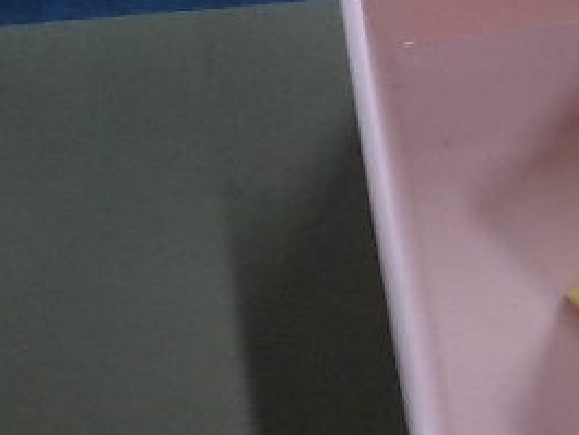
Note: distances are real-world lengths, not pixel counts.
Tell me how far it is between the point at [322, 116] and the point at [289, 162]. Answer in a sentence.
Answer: The distance separating the point at [322, 116] and the point at [289, 162] is roughly 1.8 cm.
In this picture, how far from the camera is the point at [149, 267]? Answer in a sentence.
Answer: The range from the camera to the point at [149, 267] is 33.4 cm.
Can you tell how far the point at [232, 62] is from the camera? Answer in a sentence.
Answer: Along the camera's viewing axis, the point at [232, 62] is 33.1 cm out.
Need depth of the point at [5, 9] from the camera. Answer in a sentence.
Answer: The point at [5, 9] lies at roughly 33.8 cm from the camera.
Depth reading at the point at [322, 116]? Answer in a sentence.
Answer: From the viewpoint of this photo, the point at [322, 116] is 32.7 cm away.
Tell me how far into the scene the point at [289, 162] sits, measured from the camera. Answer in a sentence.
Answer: From the lens, the point at [289, 162] is about 32.9 cm away.
